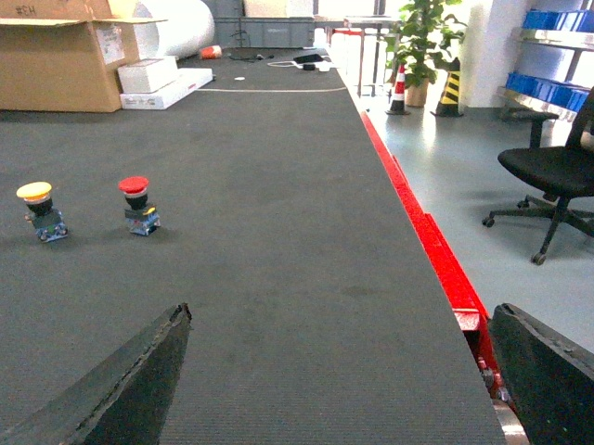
How far away does the cardboard box at (64, 55) sit from the point where this was shot? Answer: 105.5 centimeters
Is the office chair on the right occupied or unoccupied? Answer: The office chair is unoccupied.
what depth is the point at (182, 129) at Answer: 101.1 centimeters
Okay, the point at (564, 216) versus the point at (392, 353): which one's closer to the camera? Answer: the point at (392, 353)
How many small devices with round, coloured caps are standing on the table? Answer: Two devices.
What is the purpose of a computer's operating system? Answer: An operating system manages a computer's hardware and allows other programs to run on it.
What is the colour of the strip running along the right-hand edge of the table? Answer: The strip along the right-hand edge of the table is red.
